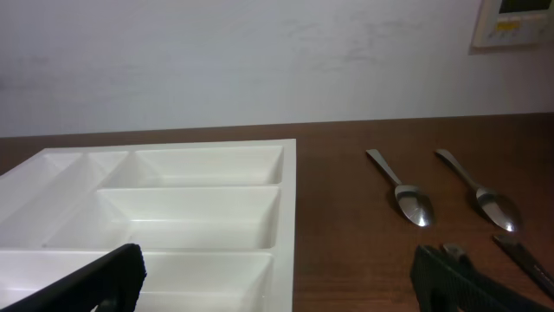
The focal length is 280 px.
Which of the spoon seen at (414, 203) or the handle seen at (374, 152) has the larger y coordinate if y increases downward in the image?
The spoon.
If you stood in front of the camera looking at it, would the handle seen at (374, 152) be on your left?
Yes.
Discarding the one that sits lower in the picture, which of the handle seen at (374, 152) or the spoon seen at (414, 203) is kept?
The handle.
